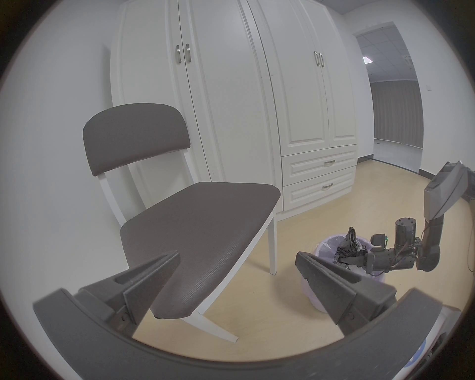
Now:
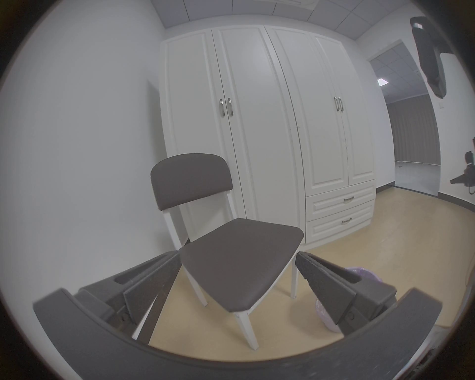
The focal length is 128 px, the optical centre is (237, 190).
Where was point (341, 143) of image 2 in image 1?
[321, 99]
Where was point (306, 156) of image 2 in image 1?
[281, 109]
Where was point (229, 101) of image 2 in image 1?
[188, 48]
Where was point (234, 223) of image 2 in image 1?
[195, 186]
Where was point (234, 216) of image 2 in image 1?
[194, 179]
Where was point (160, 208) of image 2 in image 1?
[94, 173]
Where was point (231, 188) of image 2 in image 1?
[188, 145]
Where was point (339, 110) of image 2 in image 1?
[319, 65]
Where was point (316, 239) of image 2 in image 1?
[295, 206]
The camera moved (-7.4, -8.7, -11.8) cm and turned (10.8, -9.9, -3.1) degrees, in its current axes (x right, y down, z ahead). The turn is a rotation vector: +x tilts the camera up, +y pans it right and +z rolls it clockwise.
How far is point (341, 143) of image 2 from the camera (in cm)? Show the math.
Match in image 1: (321, 99)
Lens distortion: too large to triangulate
Depth ≈ 71.0 cm
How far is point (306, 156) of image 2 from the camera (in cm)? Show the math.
Match in image 1: (281, 109)
Lens distortion: too large to triangulate
Depth ≈ 72.2 cm
